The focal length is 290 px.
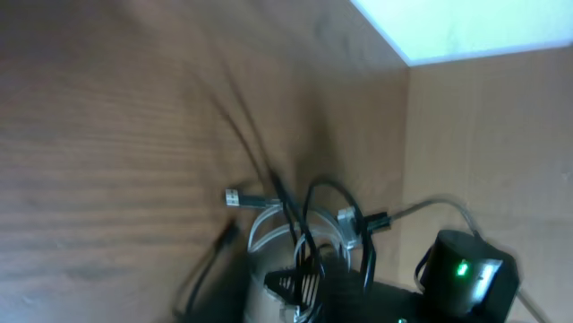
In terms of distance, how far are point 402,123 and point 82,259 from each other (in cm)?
81.4

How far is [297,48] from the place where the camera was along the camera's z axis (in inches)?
14.85

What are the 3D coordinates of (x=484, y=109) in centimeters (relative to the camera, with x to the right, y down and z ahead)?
(51.6, -13.7, 75.9)

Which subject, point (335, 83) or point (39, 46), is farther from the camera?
point (335, 83)

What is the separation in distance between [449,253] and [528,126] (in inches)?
26.04

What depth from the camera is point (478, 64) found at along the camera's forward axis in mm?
767

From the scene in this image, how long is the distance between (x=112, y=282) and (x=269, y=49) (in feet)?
0.879

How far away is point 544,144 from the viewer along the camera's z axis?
0.693 meters

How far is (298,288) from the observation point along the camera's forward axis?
0.305 meters

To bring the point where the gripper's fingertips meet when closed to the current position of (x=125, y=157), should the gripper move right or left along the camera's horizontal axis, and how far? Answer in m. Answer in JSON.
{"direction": "left", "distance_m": 0.115}

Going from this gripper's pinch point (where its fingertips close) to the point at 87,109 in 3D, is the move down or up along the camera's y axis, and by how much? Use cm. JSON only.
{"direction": "up", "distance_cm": 6.7}

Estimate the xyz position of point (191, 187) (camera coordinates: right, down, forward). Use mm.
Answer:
(-85, 23, 252)

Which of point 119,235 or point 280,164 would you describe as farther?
point 280,164

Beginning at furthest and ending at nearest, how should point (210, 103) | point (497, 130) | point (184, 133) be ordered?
point (497, 130), point (210, 103), point (184, 133)

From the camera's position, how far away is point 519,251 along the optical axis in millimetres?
729

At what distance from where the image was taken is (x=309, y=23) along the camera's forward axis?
397 millimetres

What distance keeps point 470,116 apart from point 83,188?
870 millimetres

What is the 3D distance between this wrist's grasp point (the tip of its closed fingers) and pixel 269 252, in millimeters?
265

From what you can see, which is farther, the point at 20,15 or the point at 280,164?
the point at 280,164

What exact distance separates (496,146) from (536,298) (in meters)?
0.385

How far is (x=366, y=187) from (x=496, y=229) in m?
0.419

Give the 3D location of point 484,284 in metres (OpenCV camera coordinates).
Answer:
(0.163, 0.102, 0.240)

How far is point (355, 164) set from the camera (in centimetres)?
56.4

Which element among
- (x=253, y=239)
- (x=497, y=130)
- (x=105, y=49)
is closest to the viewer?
(x=105, y=49)

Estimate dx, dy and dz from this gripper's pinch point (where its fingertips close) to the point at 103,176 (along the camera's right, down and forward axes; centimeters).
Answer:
(-12.3, -2.4, 9.8)

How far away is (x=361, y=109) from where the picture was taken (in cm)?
57.1

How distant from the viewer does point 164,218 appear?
0.232 m
